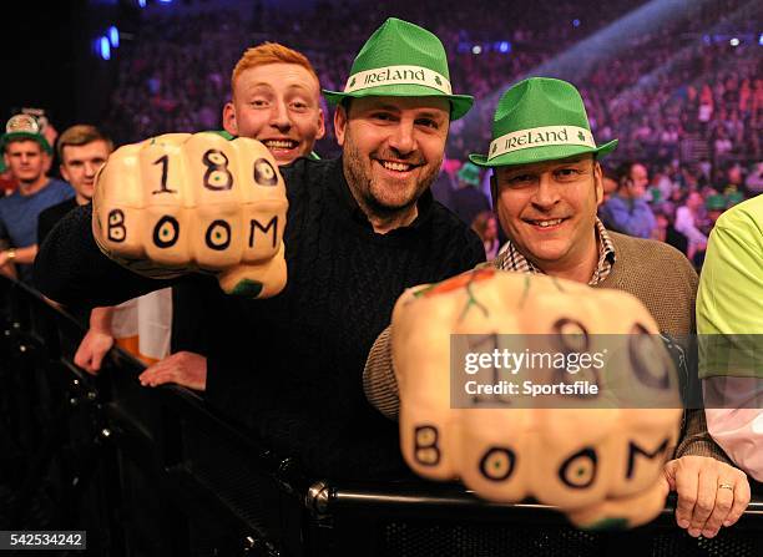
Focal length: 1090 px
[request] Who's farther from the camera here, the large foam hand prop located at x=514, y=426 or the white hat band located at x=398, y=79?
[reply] white hat band
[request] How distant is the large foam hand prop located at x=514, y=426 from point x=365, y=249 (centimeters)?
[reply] 77
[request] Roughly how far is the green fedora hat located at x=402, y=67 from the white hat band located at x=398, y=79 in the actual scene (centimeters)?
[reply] 2
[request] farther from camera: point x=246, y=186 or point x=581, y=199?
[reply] point x=581, y=199
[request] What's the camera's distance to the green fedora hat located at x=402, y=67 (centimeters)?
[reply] 187
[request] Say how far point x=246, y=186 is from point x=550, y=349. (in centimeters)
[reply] 47
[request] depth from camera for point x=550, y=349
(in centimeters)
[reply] 120
